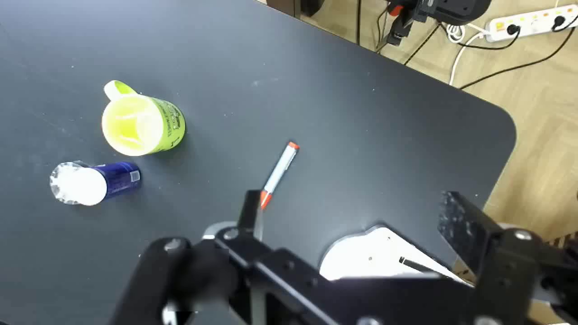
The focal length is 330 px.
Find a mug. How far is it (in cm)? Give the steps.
Location: (143, 120)
Edge pixels: (125, 154), (150, 96)
Size in pixels = √((150 - 125)² + (154 - 96)²) = 63 px
Physical size ≈ 9.1 cm
Depth = focal length × physical size / size in pixels = 330 × 9.1 / 63 = 47.7 cm
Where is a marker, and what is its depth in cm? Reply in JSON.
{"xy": [291, 148], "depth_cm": 54.2}
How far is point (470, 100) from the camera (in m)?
0.535
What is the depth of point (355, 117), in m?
0.545
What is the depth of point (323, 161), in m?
0.554
